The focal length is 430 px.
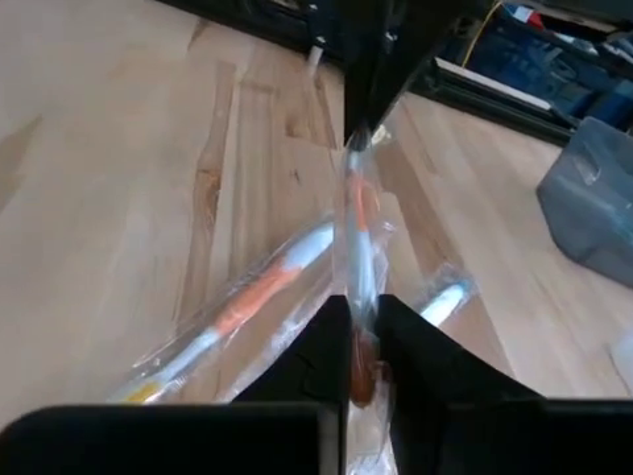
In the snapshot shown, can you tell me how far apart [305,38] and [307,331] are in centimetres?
43.8

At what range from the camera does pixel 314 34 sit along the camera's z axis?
45.0 cm

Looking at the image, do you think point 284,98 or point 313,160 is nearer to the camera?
point 313,160

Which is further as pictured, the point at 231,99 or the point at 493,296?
the point at 231,99

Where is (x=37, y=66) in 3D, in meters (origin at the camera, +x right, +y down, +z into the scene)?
(-0.182, -0.111, 0.278)

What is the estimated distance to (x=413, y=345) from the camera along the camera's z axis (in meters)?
0.075

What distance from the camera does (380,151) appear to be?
1.225ft

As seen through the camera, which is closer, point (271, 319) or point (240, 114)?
point (271, 319)

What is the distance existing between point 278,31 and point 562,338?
38.9cm

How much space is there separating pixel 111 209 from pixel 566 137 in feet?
1.915

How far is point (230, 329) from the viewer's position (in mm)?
193

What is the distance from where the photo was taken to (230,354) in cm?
18.4

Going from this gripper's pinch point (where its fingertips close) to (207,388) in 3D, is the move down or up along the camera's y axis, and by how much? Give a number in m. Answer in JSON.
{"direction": "down", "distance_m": 0.042}

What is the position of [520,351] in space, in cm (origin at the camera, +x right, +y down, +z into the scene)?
(12.4, 6.9, 25.5)

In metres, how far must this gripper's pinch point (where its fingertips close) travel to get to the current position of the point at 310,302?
0.115

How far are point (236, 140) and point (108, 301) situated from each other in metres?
0.158

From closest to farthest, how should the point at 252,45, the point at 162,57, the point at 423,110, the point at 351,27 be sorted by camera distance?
1. the point at 351,27
2. the point at 162,57
3. the point at 252,45
4. the point at 423,110

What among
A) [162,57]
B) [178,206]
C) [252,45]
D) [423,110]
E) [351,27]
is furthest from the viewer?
[423,110]

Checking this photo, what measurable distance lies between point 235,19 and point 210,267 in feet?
1.080

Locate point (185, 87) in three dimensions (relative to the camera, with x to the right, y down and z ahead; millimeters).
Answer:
(-101, -115, 327)

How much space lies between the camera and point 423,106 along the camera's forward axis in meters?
0.495

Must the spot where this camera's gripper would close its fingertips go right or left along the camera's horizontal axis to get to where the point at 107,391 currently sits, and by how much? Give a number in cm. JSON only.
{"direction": "left", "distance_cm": 8.9}

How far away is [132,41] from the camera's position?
0.348 metres

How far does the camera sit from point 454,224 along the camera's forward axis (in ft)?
1.084

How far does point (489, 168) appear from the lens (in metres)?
0.438

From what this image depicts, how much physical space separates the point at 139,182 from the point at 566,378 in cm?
27.6

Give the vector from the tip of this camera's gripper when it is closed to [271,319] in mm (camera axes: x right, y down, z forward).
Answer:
(-35, 21, 96)
